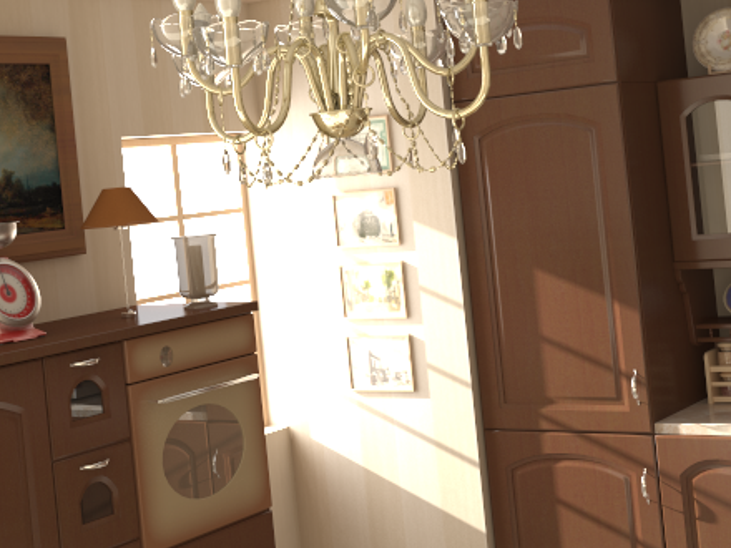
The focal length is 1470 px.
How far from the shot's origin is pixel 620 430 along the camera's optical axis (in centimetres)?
482

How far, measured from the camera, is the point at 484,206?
500 centimetres

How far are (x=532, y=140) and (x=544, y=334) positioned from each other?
640mm

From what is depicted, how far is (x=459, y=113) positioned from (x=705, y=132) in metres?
3.09

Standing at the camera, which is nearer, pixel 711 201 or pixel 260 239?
pixel 711 201

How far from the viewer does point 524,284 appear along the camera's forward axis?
4949 millimetres

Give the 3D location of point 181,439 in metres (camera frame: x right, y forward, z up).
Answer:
(-0.53, 4.25, -0.47)

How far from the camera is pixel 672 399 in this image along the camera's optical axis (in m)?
4.90

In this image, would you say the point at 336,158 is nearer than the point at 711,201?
Yes

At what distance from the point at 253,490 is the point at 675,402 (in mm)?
1425

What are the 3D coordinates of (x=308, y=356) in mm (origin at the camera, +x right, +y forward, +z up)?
(-211, 5414, -298)

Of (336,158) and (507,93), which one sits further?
(507,93)

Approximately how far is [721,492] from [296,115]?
1.93 m

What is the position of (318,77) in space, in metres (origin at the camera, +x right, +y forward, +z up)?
(-0.07, 2.07, 0.28)

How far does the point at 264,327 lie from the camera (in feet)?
18.1

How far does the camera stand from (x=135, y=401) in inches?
161

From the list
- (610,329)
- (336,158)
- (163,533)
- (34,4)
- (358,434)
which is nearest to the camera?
(336,158)

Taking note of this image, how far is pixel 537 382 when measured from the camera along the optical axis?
196 inches

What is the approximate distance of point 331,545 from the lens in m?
5.45

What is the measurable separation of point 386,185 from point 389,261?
10.5 inches

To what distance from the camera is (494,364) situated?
5.04 m

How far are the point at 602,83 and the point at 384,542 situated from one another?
180 cm

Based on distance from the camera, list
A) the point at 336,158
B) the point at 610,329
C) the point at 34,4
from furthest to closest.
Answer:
the point at 610,329 > the point at 34,4 > the point at 336,158
